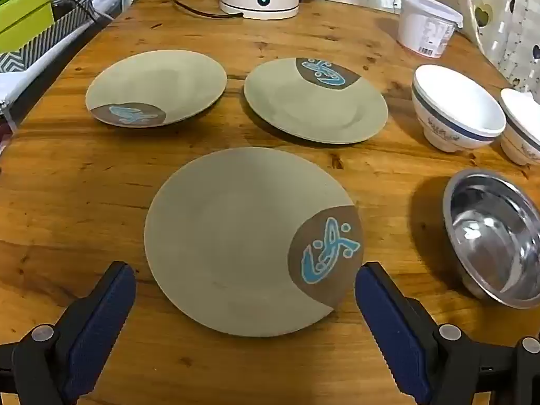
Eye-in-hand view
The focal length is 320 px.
Carrying the steel bowl at 501,238 to the beige plate at 254,238 means a horizontal move to the left in the frame.
If the white bowl at 443,87 were picked up and set down at the beige plate at 254,238, it would have traveled across the image to the left.
Looking at the image, the white bowl at 443,87 is positioned relative to the steel bowl at 501,238 in this vertical direction: up.
The vertical direction in the picture that takes the white bowl at 443,87 to the beige plate at 254,238 is down.
